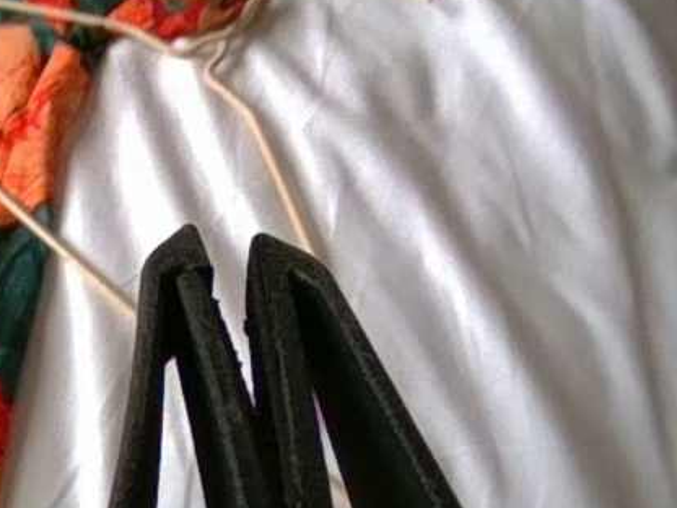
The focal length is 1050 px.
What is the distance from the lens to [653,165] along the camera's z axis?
19.12 inches

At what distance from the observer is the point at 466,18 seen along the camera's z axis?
1.666ft

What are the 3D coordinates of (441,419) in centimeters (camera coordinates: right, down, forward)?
(3.6, 6.1, 39.4)

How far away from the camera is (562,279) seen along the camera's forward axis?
1.439 ft

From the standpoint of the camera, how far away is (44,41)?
1.528 ft

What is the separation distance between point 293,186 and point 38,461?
156 mm

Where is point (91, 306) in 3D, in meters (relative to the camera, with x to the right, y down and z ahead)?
(-0.097, 0.021, 0.400)

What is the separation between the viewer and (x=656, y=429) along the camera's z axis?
0.415m

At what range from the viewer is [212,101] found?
461 mm

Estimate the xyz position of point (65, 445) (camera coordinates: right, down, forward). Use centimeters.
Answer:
(-10.0, 7.0, 36.8)

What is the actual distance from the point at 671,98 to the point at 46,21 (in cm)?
28.9

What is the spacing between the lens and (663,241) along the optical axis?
468 millimetres

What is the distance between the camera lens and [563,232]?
45.2cm

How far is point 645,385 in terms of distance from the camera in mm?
424

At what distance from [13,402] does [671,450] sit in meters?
0.245
